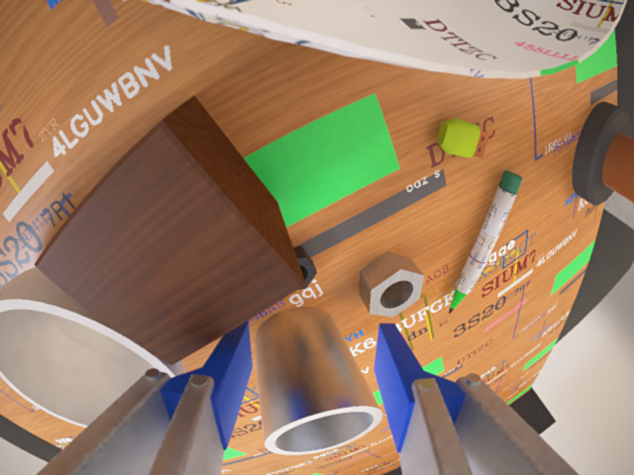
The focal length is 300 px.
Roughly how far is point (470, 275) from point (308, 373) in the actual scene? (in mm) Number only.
124
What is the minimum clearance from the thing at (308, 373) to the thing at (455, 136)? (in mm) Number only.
110
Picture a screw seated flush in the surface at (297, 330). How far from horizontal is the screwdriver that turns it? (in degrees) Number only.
5
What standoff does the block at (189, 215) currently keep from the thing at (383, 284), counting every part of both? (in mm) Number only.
64
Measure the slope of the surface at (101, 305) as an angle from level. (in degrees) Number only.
0
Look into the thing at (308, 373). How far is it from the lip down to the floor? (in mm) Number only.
65
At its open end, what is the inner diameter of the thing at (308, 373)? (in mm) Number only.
51
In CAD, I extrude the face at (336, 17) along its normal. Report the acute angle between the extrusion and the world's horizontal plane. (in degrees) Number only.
39
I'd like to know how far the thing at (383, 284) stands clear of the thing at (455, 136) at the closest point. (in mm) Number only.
62
